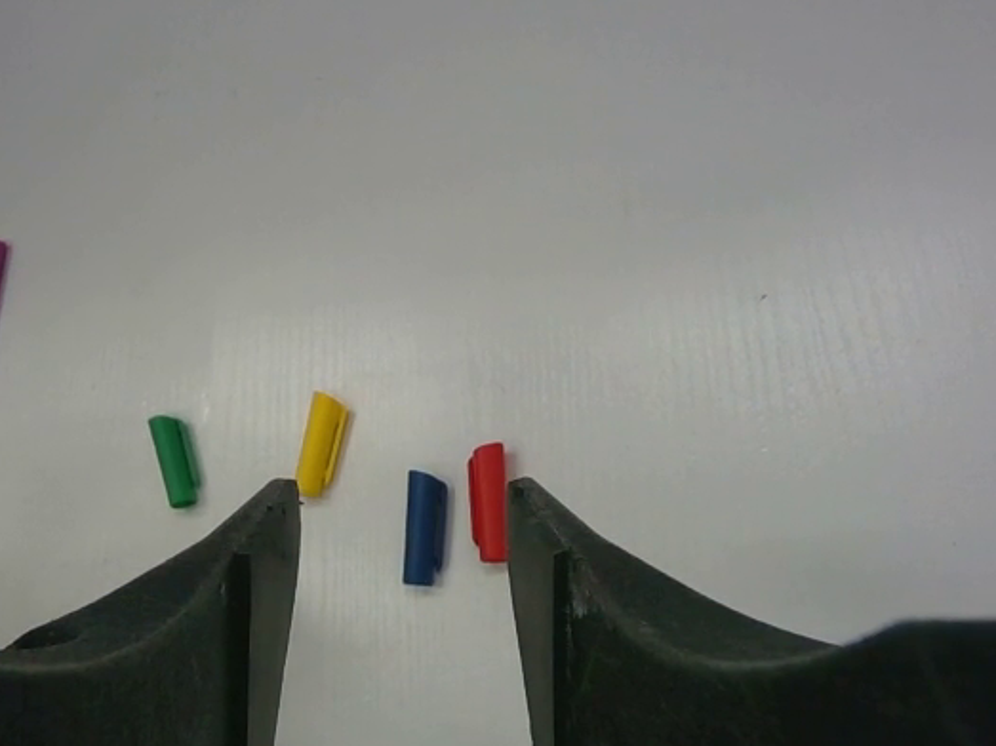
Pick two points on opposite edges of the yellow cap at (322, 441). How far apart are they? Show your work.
Real size ≈ 3.9 cm
Edges: (310, 495), (332, 398)
Apparent size = √((332 - 310)² + (495 - 398)²) = 99 px
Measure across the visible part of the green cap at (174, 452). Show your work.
Real size ≈ 4.1 cm
Edges: (165, 415), (188, 505)
Apparent size = √((188 - 165)² + (505 - 415)²) = 93 px
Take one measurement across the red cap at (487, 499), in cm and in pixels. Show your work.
Real size ≈ 4.2 cm
Edges: (487, 444), (487, 562)
Apparent size = 562 - 444 = 118 px
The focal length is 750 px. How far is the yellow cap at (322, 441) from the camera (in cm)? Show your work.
Depth = focal length · real size / apparent size = 750 · 3.9 / 99 = 29.5 cm
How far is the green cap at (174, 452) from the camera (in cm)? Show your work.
Depth = focal length · real size / apparent size = 750 · 4.1 / 93 = 33.1 cm
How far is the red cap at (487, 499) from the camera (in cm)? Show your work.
Depth = focal length · real size / apparent size = 750 · 4.2 / 118 = 26.7 cm
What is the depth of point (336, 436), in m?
0.30
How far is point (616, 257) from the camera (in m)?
0.28
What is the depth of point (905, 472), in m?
0.23
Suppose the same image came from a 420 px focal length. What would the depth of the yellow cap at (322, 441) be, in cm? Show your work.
Depth = focal length · real size / apparent size = 420 · 3.9 / 99 = 16.5 cm
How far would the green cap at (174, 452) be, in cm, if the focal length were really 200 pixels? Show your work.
Depth = focal length · real size / apparent size = 200 · 4.1 / 93 = 8.8 cm
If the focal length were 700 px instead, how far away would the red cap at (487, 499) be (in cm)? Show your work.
Depth = focal length · real size / apparent size = 700 · 4.2 / 118 = 24.9 cm
